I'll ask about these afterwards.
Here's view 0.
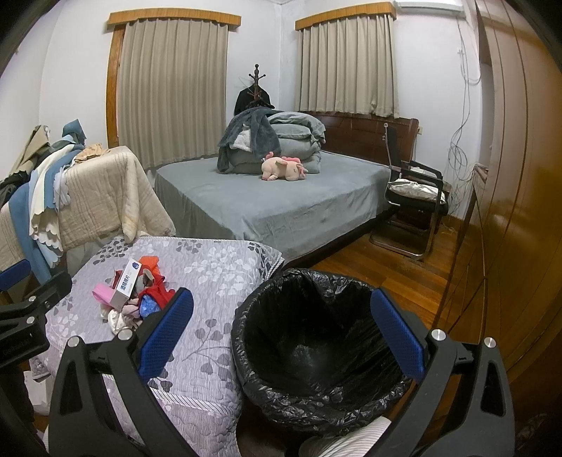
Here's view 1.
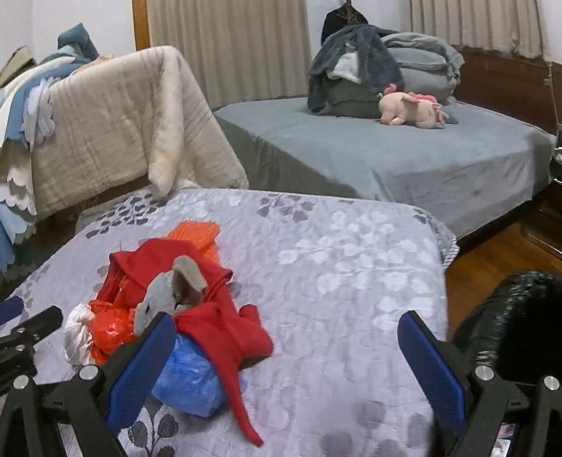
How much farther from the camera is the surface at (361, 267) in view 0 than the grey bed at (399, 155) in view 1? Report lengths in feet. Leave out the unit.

2.1

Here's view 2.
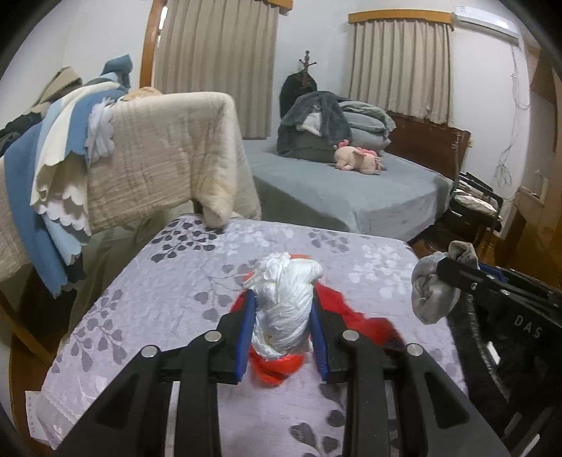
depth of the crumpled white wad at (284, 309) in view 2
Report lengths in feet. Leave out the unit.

0.3

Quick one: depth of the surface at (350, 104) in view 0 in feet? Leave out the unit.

7.2

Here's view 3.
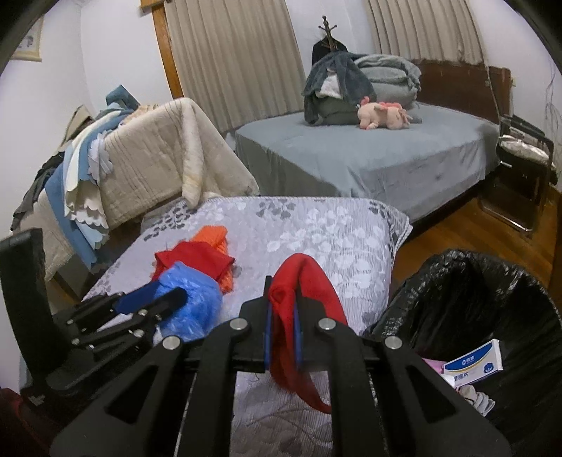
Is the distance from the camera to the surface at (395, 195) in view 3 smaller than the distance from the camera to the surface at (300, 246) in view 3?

no

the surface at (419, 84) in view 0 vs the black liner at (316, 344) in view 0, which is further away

surface at (419, 84) in view 0

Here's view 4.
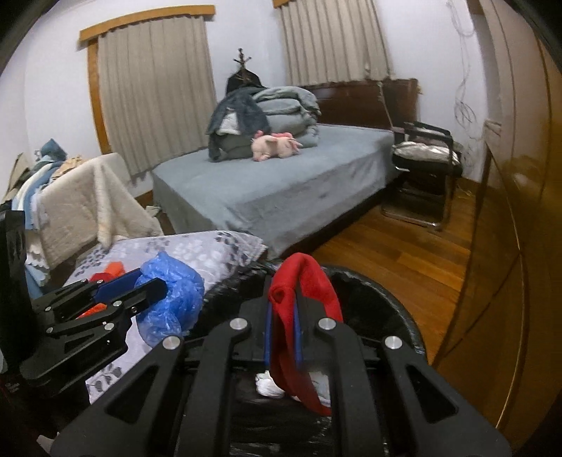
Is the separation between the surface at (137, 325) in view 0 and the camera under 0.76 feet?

no

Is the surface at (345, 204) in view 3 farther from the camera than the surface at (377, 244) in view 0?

no

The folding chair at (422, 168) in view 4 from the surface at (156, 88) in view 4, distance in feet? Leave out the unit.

9.2

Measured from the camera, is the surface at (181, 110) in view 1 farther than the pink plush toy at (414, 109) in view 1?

no

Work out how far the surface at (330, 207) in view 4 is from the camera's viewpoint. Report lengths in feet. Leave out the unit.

3.7

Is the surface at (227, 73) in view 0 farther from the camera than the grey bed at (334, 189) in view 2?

yes

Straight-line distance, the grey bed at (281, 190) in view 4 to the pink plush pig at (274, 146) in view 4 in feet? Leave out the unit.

1.5

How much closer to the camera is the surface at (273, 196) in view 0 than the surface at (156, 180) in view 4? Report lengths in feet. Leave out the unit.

2.0

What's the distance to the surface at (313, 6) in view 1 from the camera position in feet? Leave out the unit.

7.0

